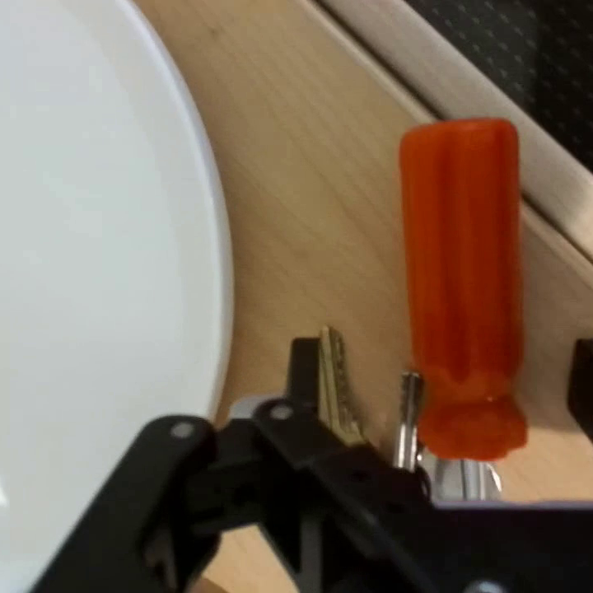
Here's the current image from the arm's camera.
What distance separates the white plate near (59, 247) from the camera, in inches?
The white plate near (59, 247) sits about 8.5 in away.

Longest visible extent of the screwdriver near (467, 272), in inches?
It's about 3.5 in long.

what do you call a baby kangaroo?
a joey

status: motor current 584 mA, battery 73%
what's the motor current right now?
the motor current is 584 mA.

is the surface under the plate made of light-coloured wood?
yes, it looks like it

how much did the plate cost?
i can't tell the price of the plate from a photo.

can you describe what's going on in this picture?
a black gripper reaches in from the bottom over a light wooden surface. there's a big white plate on the left, a thick orange-red handle on the right, and some metal bits including a brass-coloured key near the gripper. a dark, speckled area shows in the top right corner.

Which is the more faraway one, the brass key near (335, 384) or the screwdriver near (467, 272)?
Farther: the brass key

